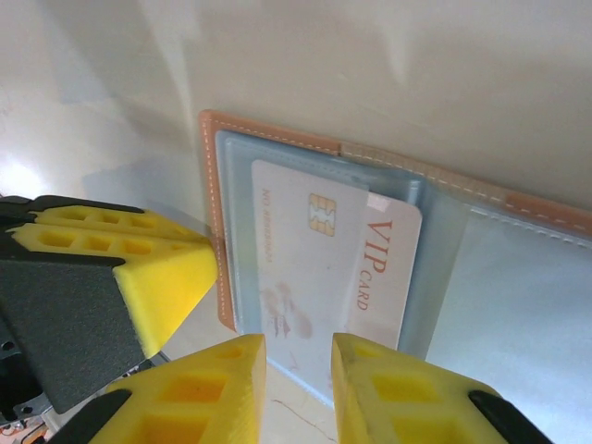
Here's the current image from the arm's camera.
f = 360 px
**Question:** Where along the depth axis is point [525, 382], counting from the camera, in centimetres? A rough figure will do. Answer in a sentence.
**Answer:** The range from the camera to point [525, 382] is 8 cm.

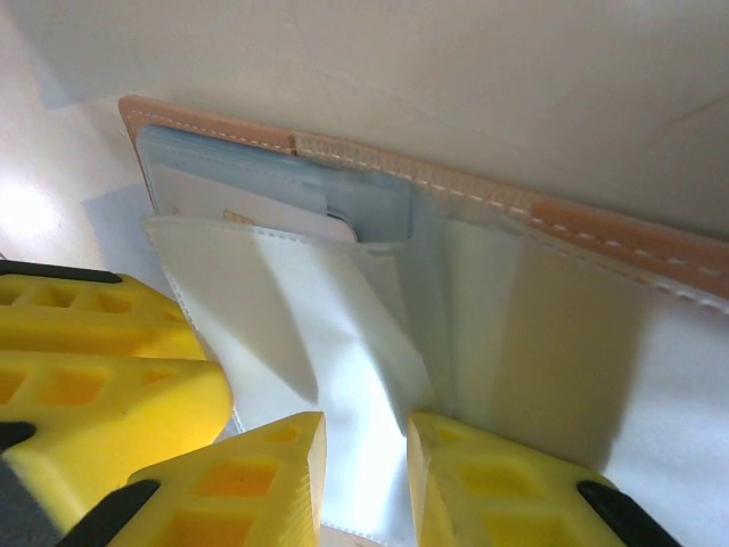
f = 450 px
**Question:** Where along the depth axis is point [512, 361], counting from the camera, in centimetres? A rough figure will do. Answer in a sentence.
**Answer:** The range from the camera to point [512, 361] is 7 cm.

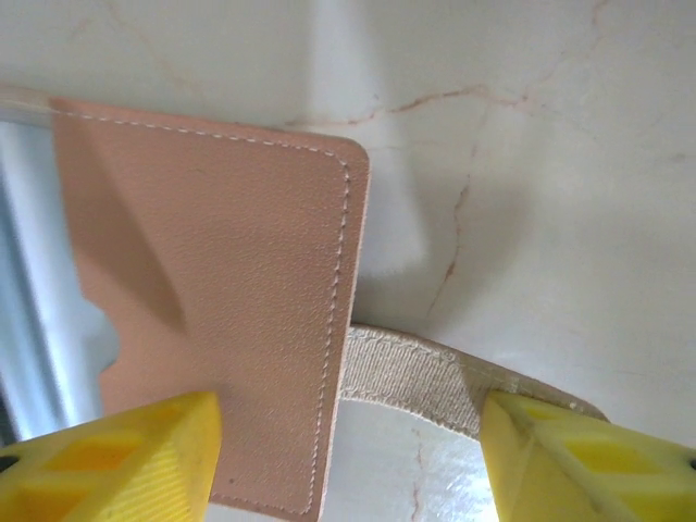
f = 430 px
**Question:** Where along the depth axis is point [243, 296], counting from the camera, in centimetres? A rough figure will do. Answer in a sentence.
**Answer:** The range from the camera to point [243, 296] is 9 cm.

